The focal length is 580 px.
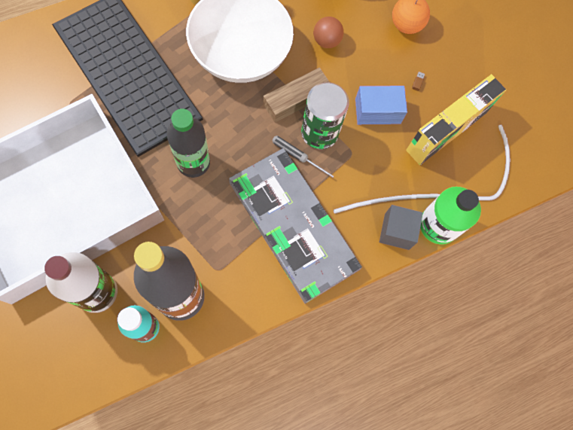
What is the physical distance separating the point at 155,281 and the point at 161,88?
17.30 inches

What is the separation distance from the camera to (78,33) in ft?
3.373

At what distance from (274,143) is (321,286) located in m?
0.261

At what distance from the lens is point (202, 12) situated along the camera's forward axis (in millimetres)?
1016

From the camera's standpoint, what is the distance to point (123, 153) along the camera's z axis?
0.920m

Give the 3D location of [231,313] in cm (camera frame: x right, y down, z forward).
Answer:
(-8.7, 15.7, 91.9)

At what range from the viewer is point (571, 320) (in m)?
1.839

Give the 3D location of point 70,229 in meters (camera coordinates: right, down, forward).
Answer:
(-0.351, 0.023, 0.938)

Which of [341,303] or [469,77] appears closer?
[469,77]

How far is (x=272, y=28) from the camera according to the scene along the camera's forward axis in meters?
1.043

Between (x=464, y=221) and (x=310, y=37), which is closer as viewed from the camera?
(x=464, y=221)

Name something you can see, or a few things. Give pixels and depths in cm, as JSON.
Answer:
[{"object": "bottle", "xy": [138, 324], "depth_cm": 79.0}, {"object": "block", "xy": [292, 95], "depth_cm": 99.8}, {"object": "bin", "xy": [58, 197], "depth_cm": 95.2}]

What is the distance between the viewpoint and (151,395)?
1703mm

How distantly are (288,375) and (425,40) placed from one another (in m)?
1.074

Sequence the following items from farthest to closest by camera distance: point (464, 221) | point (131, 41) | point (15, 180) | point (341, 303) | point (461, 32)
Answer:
point (341, 303)
point (461, 32)
point (131, 41)
point (15, 180)
point (464, 221)

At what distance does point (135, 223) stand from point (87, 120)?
0.231m

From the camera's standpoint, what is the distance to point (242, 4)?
1.040m

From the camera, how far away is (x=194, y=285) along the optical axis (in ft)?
2.544
